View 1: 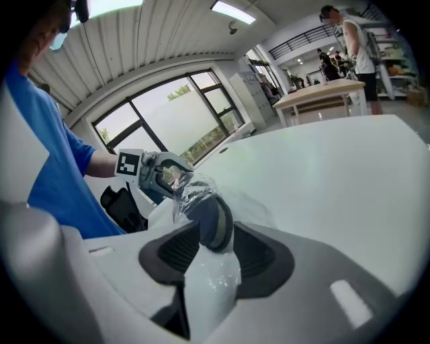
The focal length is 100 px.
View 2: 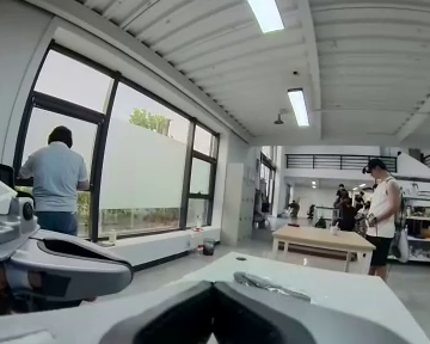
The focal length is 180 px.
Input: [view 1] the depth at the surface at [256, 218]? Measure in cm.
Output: Somewhere near 14.9 centimeters.
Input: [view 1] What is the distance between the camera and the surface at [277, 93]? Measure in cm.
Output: 314.7 centimeters, roughly.
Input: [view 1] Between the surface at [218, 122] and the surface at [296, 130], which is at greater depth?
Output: That's the surface at [218, 122].
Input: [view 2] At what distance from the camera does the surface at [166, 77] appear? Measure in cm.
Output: About 244.7 centimeters from the camera.
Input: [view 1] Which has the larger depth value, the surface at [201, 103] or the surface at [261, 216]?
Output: The surface at [201, 103] is more distant.
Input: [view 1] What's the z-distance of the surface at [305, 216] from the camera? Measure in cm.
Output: I'd say 10.6 centimeters.
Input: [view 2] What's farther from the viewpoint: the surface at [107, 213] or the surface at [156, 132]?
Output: It's the surface at [156, 132].
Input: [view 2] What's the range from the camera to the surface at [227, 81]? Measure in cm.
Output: It's about 277.1 centimeters away.
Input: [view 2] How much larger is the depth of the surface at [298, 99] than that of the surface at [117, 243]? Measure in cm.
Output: Depth difference is 34.7 centimeters.
